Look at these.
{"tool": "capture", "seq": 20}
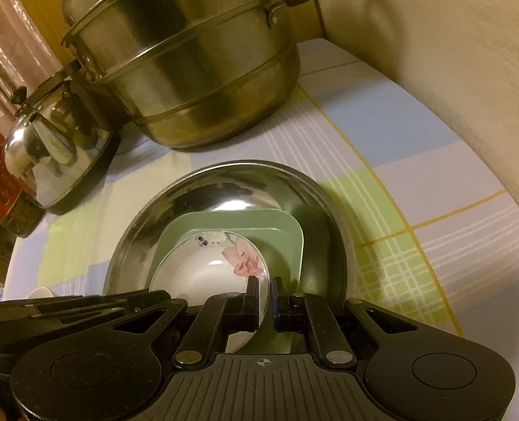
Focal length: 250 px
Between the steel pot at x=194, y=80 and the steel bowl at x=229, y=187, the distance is 11.8 cm.
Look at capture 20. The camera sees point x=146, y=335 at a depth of 6.2 cm.
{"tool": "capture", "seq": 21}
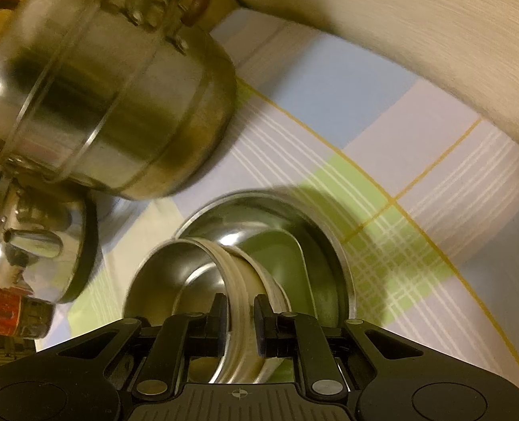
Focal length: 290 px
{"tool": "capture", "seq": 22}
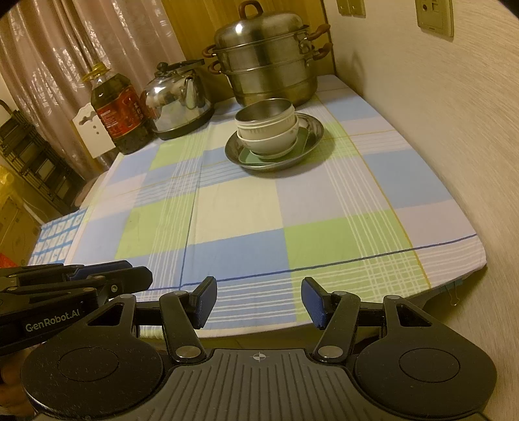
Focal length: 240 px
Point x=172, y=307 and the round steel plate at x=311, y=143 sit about 44.3 cm from each other.
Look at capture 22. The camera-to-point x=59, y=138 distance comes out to 157.8 cm.
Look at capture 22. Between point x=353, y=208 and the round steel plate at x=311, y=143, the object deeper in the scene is the round steel plate at x=311, y=143.
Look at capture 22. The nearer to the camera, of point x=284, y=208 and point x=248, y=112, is point x=284, y=208.
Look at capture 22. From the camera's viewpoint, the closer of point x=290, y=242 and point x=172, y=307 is point x=172, y=307.
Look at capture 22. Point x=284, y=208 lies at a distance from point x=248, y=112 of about 22.4 cm.
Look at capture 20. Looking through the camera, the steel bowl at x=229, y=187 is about 22.7 cm away.
